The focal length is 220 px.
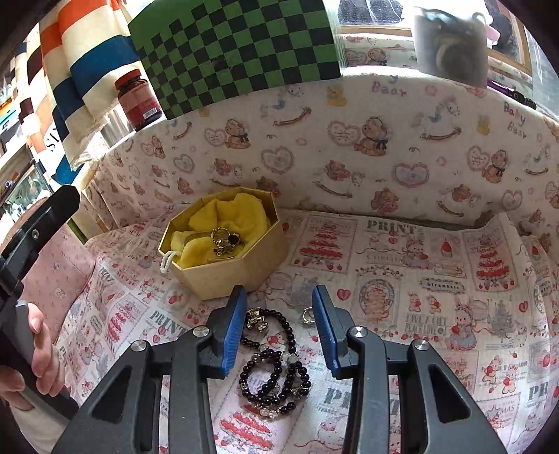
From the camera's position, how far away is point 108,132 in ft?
0.985

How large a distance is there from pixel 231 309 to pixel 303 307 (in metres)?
0.083

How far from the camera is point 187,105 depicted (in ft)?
0.527

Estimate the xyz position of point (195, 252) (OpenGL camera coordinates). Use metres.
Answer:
(-0.072, -0.014, -0.174)

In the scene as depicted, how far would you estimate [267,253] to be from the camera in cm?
17.7

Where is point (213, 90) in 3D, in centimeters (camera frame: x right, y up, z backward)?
(-5.6, 12.3, -14.4)

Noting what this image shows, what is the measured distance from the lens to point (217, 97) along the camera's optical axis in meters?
0.149

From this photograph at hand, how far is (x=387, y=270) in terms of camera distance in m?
0.164

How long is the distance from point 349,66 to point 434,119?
0.114 meters

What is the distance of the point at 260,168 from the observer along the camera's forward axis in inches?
8.92

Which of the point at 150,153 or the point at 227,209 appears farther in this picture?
the point at 150,153

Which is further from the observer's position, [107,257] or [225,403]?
[107,257]

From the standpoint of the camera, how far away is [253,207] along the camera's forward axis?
8.48 inches

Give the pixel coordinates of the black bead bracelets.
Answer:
(275,370)

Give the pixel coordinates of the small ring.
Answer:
[308, 315]

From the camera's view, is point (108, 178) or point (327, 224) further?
point (108, 178)

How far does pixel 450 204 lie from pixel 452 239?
0.036 m

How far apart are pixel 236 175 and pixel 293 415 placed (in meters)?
0.243

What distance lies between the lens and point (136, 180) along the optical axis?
0.317 metres
